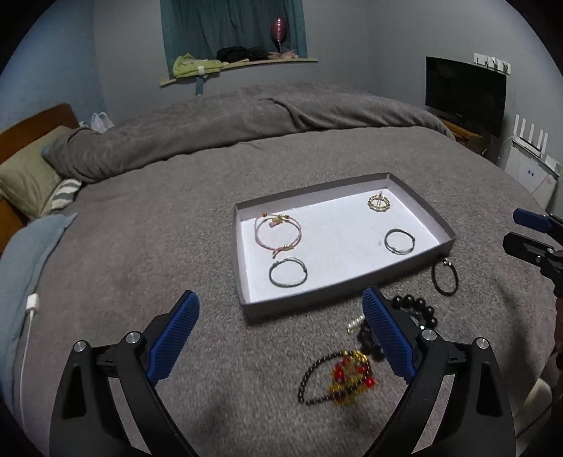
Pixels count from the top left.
What's the distance to the gold round brooch seen at (379, 203) from the camera position, in mm? Format: JSON

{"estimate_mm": 350}

What is the distance between the rolled grey duvet seen at (246, 120) and the gold round brooch seen at (379, 203), measured point to point, in mm? Format: JSON

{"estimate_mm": 546}

How far into the scene is the rolled grey duvet seen at (246, 120), counting from the camera, in mm? Format: JSON

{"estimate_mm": 668}

Would the spot at (176, 214) be farther from the viewpoint than the spot at (192, 361)? Format: JSON

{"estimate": true}

The spot at (97, 261) vs the spot at (190, 182), which is nearer the lens? Format: JSON

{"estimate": "spot at (97, 261)"}

The spot at (441, 120) — depth, in mm? Format: JSON

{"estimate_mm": 1082}

I want to know how far the spot at (349, 360) is from the camera. Give it in mm. Format: JSON

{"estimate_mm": 173}

